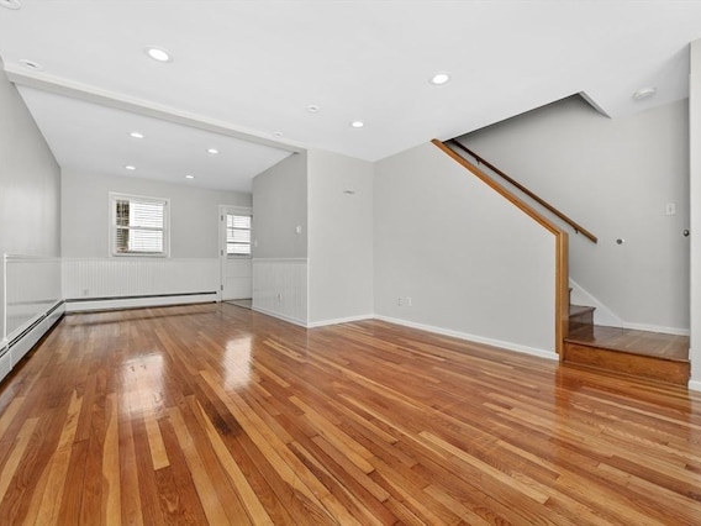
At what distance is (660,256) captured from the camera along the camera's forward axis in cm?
319

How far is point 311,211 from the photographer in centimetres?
453

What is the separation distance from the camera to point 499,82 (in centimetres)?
281

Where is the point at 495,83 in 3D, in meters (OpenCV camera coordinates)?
(1.32, -1.63, 2.83)

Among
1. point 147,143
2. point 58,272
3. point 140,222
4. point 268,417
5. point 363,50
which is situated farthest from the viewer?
point 140,222

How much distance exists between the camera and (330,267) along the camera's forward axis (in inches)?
185

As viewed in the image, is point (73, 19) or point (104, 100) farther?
point (104, 100)

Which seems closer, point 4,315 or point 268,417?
point 268,417

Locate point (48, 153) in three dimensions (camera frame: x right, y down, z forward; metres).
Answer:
(-4.37, -1.59, 4.82)

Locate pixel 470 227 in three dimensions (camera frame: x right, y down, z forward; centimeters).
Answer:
(144, -42, 371)

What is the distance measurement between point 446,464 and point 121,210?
24.2 ft

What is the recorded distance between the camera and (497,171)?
4.33 meters

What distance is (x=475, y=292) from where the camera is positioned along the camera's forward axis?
3.67 metres

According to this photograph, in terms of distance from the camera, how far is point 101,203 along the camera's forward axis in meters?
6.32

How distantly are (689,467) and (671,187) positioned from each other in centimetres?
296

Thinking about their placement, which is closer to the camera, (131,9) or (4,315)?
(131,9)

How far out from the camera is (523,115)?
4.20 m

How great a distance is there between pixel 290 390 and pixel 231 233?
604 centimetres

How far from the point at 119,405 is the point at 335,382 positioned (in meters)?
1.42

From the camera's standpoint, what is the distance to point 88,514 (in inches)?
47.3

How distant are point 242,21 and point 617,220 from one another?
4.13 meters

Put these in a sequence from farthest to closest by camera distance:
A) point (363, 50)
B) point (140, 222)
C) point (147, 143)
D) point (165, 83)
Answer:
point (140, 222)
point (147, 143)
point (165, 83)
point (363, 50)

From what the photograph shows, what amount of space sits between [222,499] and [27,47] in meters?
3.42
